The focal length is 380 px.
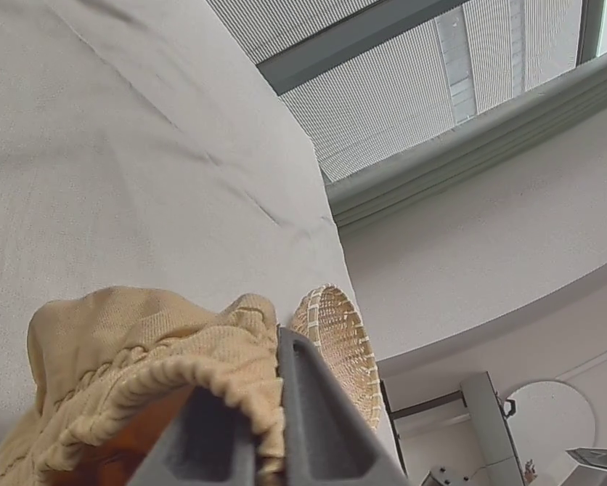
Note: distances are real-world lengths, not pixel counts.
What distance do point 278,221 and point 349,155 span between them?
115.3 centimetres

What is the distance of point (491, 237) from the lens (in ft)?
6.430

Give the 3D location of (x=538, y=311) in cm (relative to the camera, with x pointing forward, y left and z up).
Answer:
(206.8, -135.1, -45.1)

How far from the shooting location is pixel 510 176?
2003 mm

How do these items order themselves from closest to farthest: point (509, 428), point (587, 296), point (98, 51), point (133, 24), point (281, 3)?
point (98, 51) → point (133, 24) → point (281, 3) → point (509, 428) → point (587, 296)

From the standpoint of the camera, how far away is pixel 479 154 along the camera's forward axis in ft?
6.227

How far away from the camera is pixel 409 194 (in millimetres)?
2043

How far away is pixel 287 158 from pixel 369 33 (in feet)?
2.010

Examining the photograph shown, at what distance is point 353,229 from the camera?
7.301ft

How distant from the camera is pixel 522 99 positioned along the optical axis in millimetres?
1668

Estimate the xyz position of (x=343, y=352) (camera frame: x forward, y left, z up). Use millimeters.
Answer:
(813, -84, -232)

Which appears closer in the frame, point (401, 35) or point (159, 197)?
point (159, 197)

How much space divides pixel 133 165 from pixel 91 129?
7.0cm

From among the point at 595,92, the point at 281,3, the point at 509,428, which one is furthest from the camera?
the point at 509,428

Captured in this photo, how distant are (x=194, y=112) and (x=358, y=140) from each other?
1310mm

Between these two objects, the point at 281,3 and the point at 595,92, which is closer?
the point at 281,3

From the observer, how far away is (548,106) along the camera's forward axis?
1.703 meters

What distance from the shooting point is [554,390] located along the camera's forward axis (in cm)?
216.6

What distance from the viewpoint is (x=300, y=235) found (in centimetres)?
95.5

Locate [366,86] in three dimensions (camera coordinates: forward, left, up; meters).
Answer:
(1.503, -0.281, 0.654)

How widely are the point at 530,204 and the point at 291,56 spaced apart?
4.957 ft

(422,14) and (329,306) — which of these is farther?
(422,14)

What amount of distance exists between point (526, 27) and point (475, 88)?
38.0 cm
